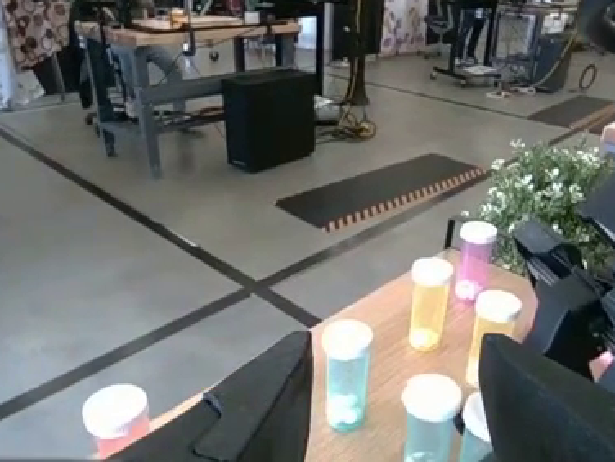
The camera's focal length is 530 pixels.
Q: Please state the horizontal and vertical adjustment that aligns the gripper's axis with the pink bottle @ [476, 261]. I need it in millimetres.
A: right 80 / down 80
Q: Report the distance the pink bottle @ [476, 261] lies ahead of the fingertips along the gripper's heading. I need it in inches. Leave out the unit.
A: 11.4
